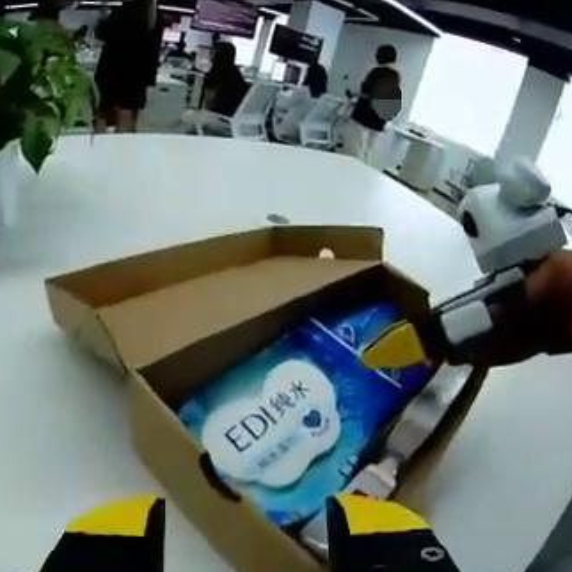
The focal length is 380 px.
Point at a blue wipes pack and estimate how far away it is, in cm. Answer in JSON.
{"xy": [285, 425], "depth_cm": 25.9}
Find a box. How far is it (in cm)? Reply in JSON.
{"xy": [183, 311], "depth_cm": 29.1}
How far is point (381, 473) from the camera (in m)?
0.251
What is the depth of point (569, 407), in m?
0.415
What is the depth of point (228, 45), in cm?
263.1
